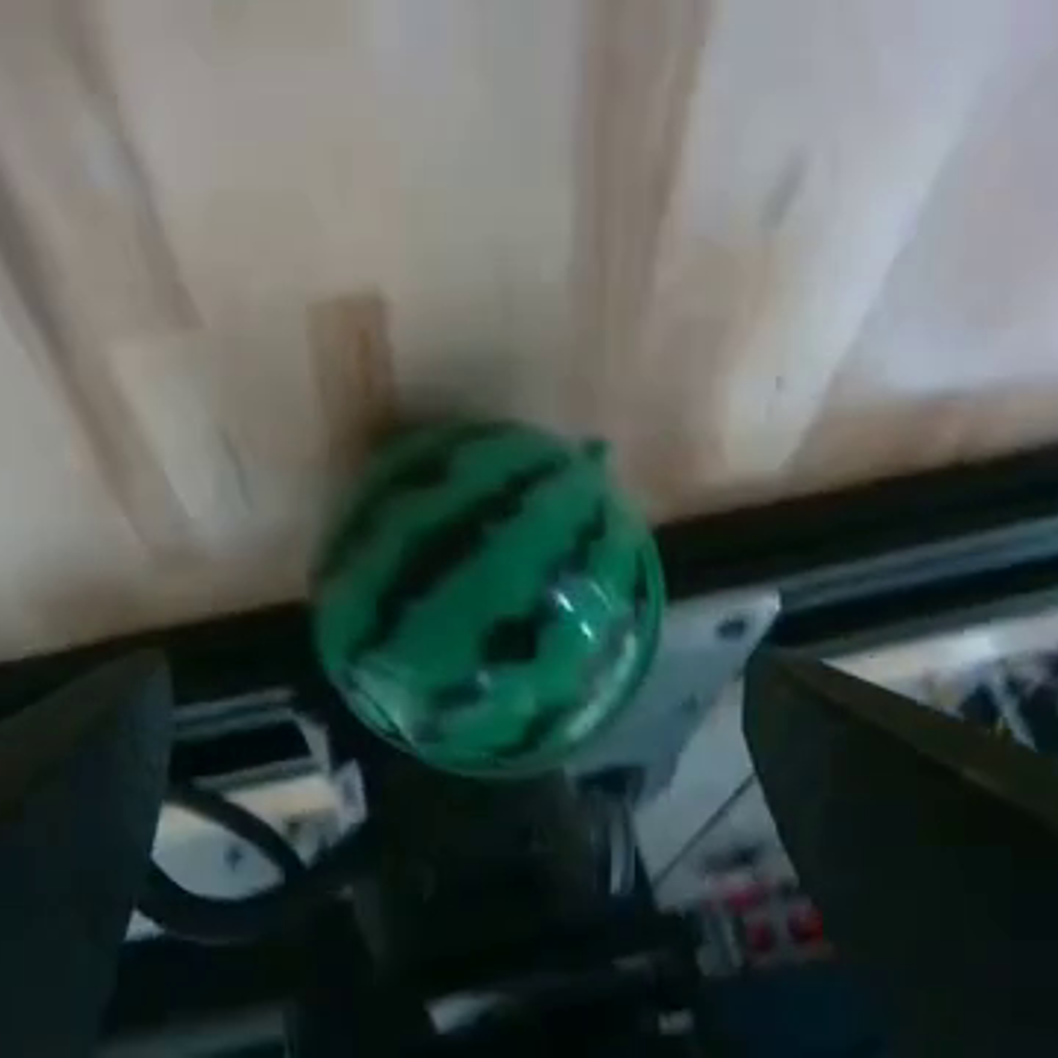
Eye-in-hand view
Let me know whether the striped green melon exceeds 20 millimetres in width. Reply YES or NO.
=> YES
